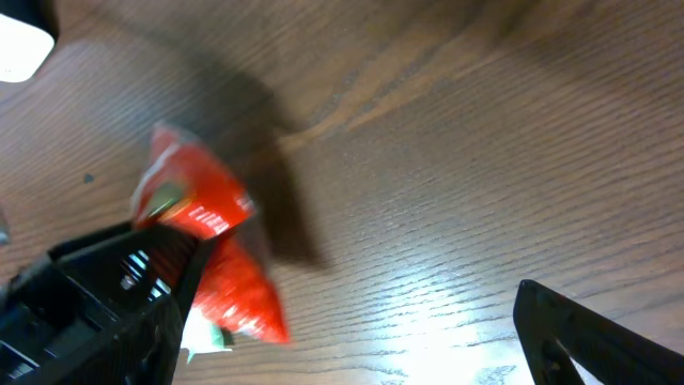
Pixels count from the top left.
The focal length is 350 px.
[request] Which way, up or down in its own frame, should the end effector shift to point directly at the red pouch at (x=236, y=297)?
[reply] down
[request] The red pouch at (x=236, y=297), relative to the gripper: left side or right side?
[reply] left
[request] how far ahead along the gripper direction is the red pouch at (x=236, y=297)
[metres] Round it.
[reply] 0.11
